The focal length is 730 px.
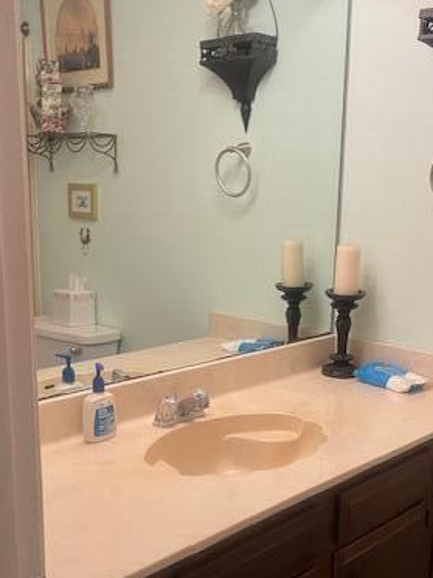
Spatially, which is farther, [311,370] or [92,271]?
[311,370]

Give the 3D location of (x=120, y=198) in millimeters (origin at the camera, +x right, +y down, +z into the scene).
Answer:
(-250, -234, 1957)

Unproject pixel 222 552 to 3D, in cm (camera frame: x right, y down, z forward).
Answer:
(1, 48, 130)

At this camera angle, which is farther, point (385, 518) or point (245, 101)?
point (245, 101)

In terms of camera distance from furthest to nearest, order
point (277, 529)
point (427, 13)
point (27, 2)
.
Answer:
point (427, 13) → point (27, 2) → point (277, 529)

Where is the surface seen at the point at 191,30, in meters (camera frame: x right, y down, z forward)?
(-0.06, -0.69, 2.06)

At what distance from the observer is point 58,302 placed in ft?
6.08

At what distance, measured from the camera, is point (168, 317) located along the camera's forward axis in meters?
2.09

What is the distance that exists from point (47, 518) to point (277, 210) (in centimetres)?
131

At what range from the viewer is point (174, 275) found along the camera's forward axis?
2.13m

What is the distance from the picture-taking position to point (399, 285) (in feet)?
7.38

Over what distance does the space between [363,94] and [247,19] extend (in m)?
0.41

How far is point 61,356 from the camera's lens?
1.84 m

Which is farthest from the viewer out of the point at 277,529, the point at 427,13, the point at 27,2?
the point at 427,13

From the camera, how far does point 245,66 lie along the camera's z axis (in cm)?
216

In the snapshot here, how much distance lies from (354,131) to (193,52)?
568 millimetres

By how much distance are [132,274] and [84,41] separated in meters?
0.58

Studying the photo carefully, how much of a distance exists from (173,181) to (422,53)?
0.80 metres

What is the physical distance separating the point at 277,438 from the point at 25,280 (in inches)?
46.5

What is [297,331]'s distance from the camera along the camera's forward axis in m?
2.35

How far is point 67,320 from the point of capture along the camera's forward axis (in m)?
1.86

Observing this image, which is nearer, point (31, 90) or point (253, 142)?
point (31, 90)

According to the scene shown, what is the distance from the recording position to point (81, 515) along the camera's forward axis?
4.32 feet
